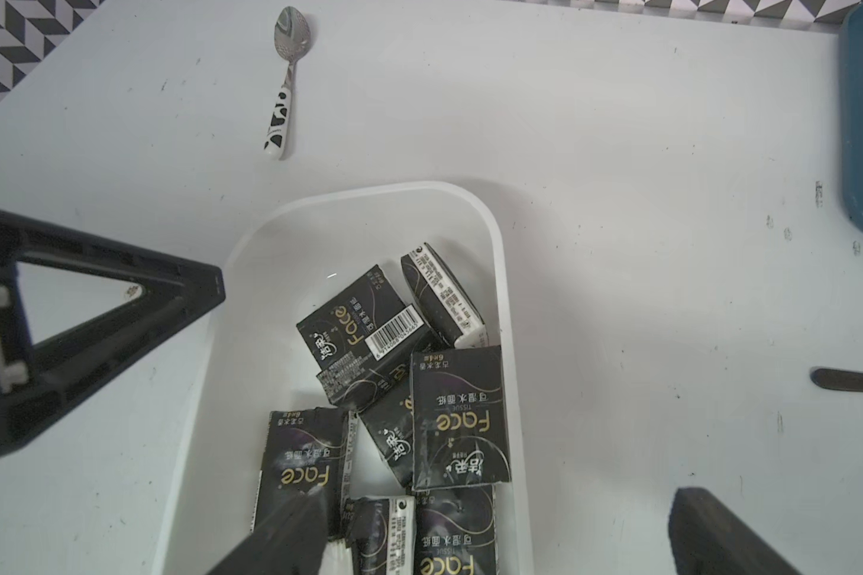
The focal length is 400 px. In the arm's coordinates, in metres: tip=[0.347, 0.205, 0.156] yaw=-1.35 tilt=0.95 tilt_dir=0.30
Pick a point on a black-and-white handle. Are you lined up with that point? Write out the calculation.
Black-and-white handle: pixel (278, 125)
Going straight down, the gripper lands at: (497, 500)
Error right in the picture ≈ -0.184 m
Error up in the picture ≈ 0.274 m
Picture right, in the arm's axes = (cos(yaw), sin(yaw)) = (cos(-1.35), sin(-1.35)) = (0.219, -0.976)
Picture up, in the arm's axes = (-sin(yaw), cos(yaw)) = (0.976, 0.219)
Move = error right * picture right + error up * picture up = -0.184 * (0.219, -0.976) + 0.274 * (0.976, 0.219) = (0.227, 0.240) m
Goal = tip + move = (0.347, 0.205) + (0.227, 0.240) = (0.574, 0.445) m
Length of the move = sqrt(0.227^2 + 0.240^2) = 0.330 m
Lined up (within 0.02 m)? 0.330 >= 0.02, so no
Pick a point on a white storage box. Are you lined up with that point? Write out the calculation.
White storage box: pixel (317, 244)
Going straight down, the gripper lands at: (497, 500)
Error right in the picture ≈ -0.121 m
Error up in the picture ≈ 0.148 m
Picture right, in the arm's axes = (cos(yaw), sin(yaw)) = (cos(-1.35), sin(-1.35)) = (0.219, -0.976)
Picture up, in the arm's axes = (-sin(yaw), cos(yaw)) = (0.976, 0.219)
Move = error right * picture right + error up * picture up = -0.121 * (0.219, -0.976) + 0.148 * (0.976, 0.219) = (0.118, 0.151) m
Goal = tip + move = (0.347, 0.205) + (0.118, 0.151) = (0.465, 0.356) m
Length of the move = sqrt(0.118^2 + 0.151^2) = 0.192 m
Lined up (within 0.02 m)? 0.192 >= 0.02, so no
